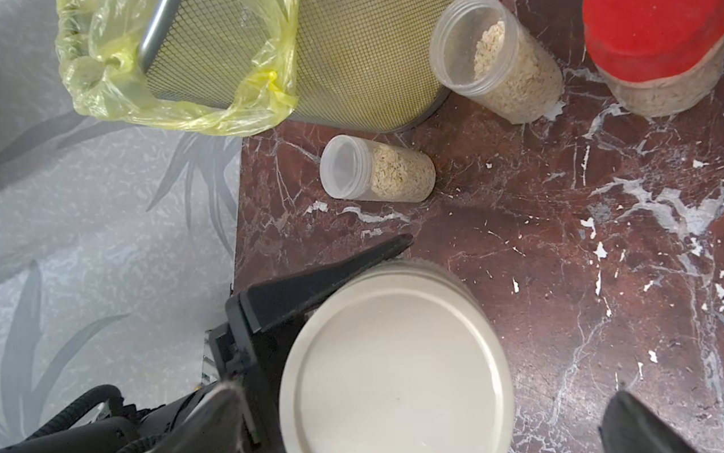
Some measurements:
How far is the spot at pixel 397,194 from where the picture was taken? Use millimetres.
391 millimetres

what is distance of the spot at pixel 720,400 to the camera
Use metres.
0.250 metres

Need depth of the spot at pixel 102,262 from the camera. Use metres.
0.673 metres

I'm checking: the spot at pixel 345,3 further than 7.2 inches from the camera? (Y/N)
Y

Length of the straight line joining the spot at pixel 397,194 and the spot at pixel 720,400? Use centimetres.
29.9 centimetres

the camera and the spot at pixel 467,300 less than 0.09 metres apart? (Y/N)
N

